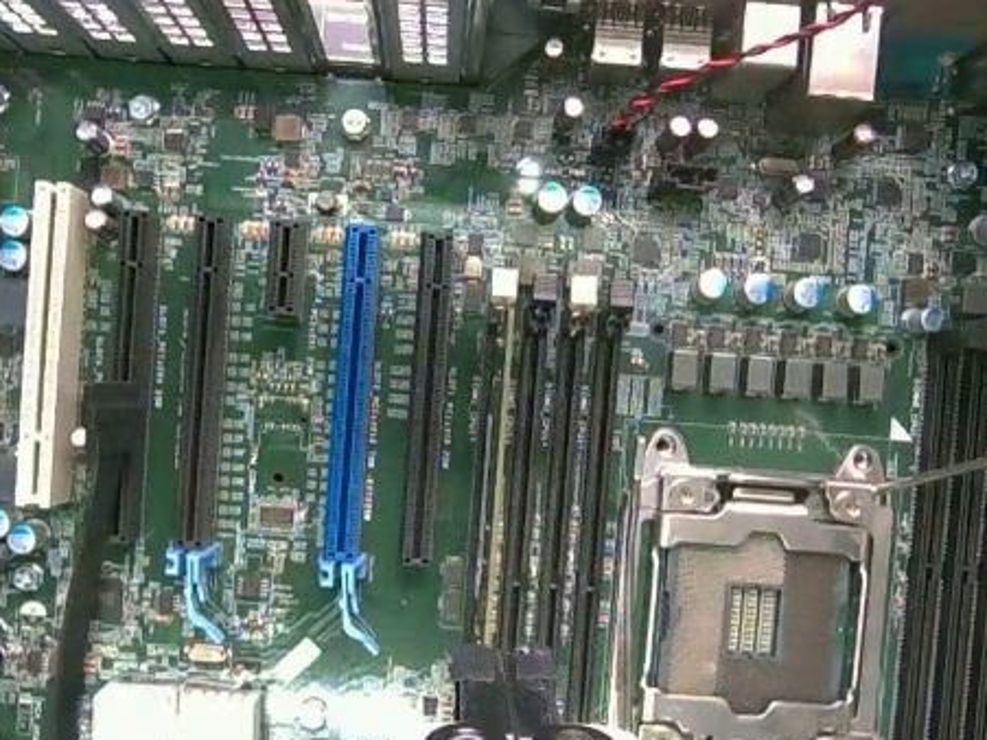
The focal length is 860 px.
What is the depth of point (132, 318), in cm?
23.2
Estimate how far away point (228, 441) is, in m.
0.241
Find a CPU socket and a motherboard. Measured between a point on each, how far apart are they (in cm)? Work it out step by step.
CPU socket: pixel (760, 570), depth ≈ 24.0 cm
Motherboard: pixel (497, 377), depth ≈ 23.9 cm
Difference across the image ≈ 9.1 cm
Depth difference = 24.0 - 23.9 = 0.1 cm
Straight-line distance = √(difference across the image² + depth difference²) = √(9.1² + 0.1²) = 9.1 cm
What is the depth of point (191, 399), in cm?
23.4
